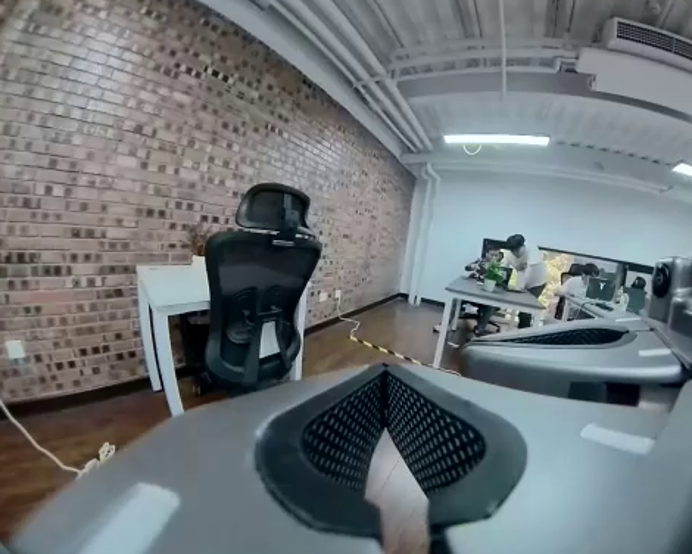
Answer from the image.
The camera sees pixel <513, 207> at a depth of 276.6 centimeters.
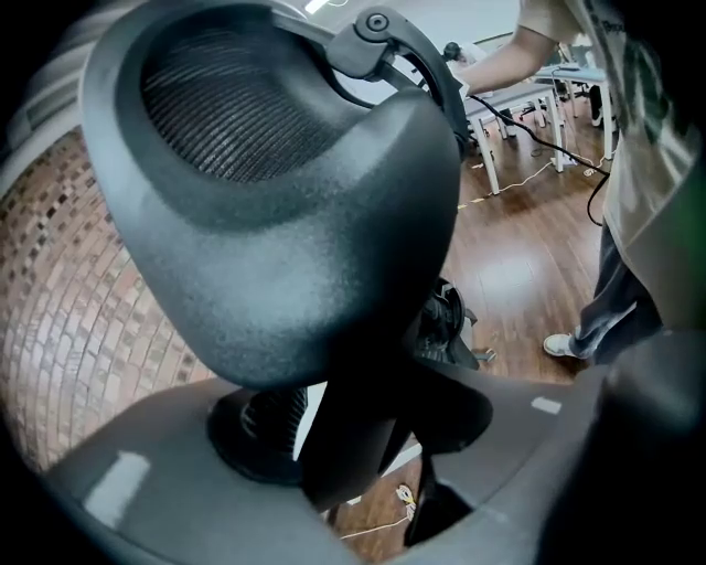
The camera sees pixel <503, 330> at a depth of 72.3 centimeters.
